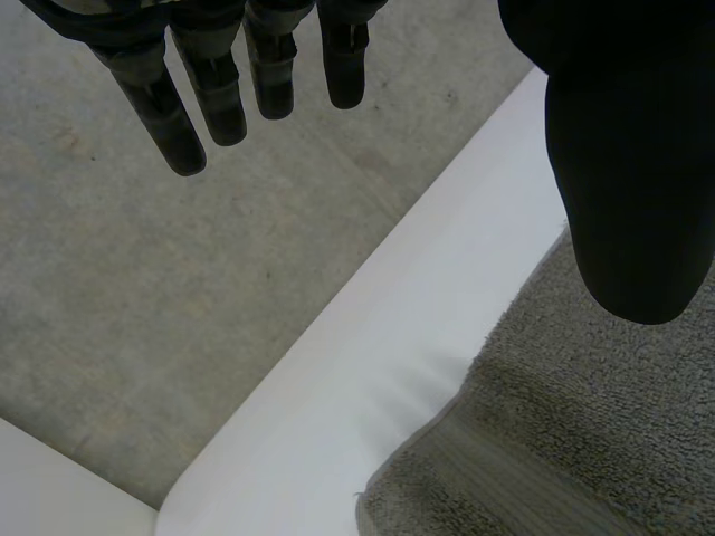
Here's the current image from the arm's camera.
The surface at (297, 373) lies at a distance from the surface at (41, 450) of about 13.2 inches.
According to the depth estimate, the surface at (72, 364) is 22.9 inches from the camera.
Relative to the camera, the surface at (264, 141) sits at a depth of 25.2 inches.
